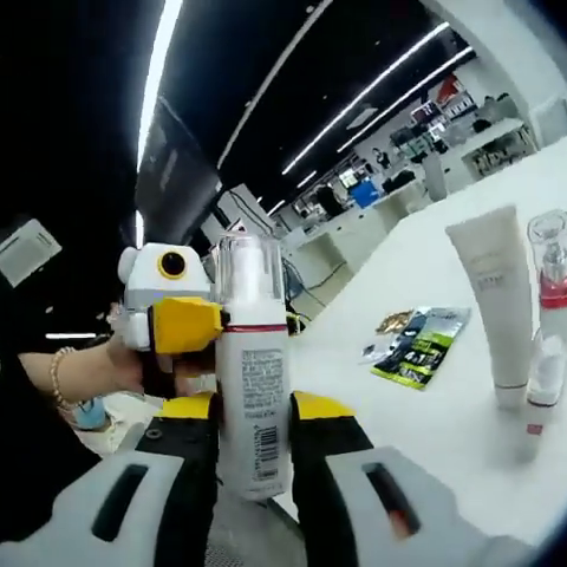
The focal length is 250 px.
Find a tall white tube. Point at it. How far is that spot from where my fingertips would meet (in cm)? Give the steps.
Where the fingertips would meet: at (275, 386), depth ≈ 12.8 cm
Tall white tube: at (251, 347), depth ≈ 9.8 cm
Forward = object depth - fingertip depth = 9.8 - 12.8 = -3.0 cm
Right of the fingertips ≈ -1.3 cm
Down from the fingertips ≈ -3.0 cm
Distance = √(forward² + right² + down²) = √((-3.0)² + (-1.3)² + (-3.0)²) = 4.4 cm
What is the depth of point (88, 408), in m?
0.484
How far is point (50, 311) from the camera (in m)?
3.705
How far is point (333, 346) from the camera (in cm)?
50.7
